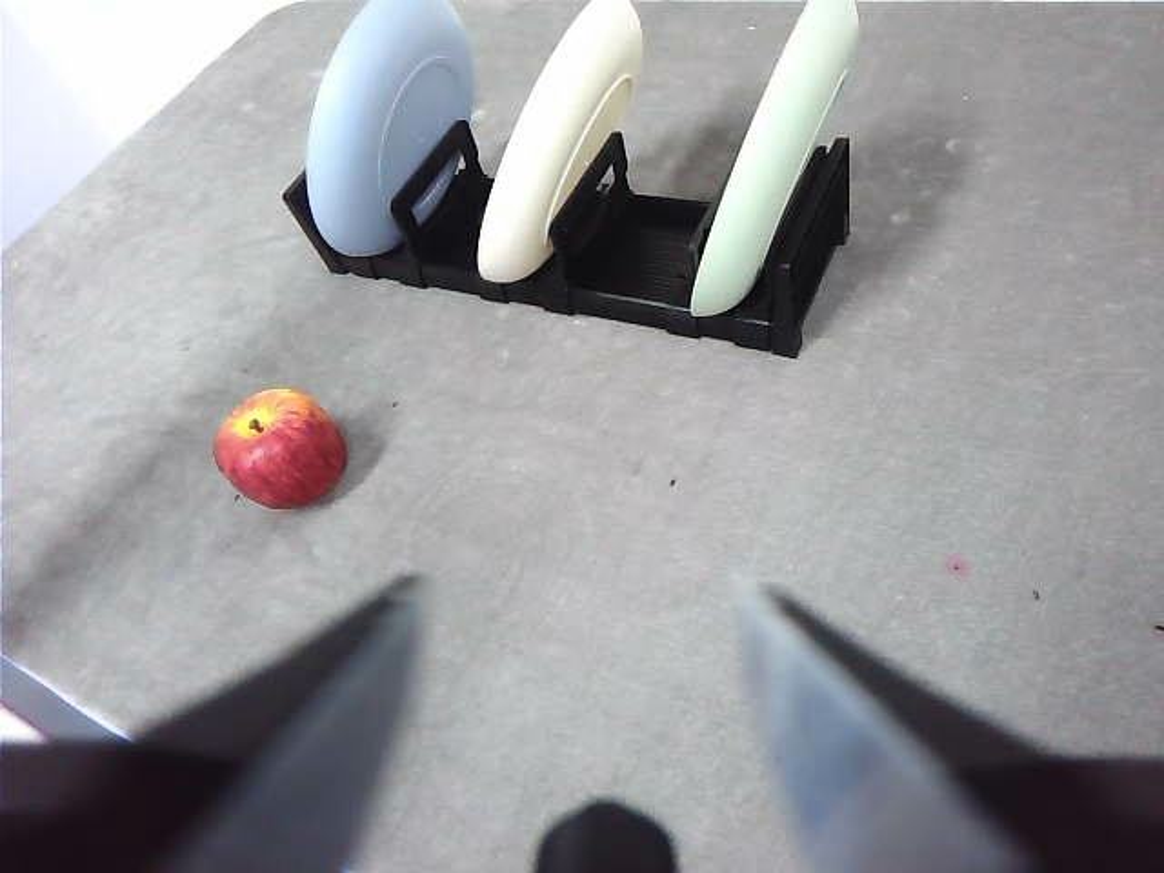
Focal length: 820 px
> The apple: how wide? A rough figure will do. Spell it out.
Eight centimetres.
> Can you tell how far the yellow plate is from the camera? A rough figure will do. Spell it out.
Forty-six centimetres.
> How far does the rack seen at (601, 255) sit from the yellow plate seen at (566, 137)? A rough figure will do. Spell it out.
Fifteen centimetres.
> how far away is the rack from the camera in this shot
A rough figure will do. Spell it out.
Sixty-one centimetres.
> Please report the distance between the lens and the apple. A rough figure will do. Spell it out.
Fifty centimetres.
